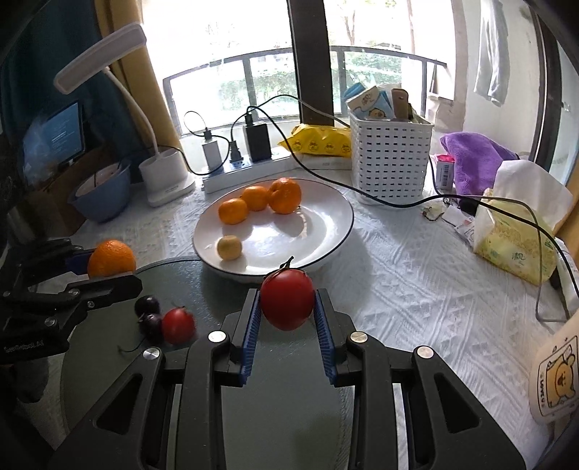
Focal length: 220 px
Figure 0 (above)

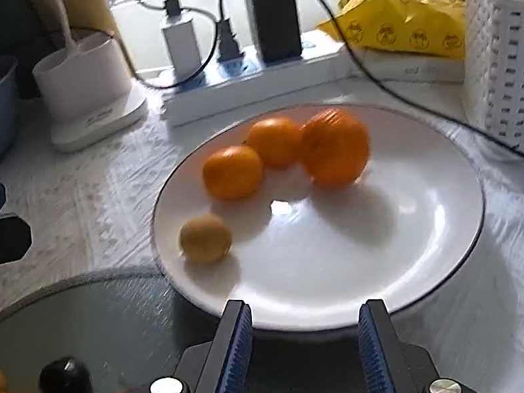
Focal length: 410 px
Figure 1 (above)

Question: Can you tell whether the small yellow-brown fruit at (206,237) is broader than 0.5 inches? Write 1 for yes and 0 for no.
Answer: 1

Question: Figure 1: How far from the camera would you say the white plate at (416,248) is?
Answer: 8.1 inches

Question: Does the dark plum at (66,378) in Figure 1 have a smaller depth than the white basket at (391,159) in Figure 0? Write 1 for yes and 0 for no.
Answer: 1

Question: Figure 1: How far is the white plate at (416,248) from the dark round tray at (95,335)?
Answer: 7.0 inches

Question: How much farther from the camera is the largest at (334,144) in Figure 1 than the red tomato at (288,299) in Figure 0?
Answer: 4.9 inches

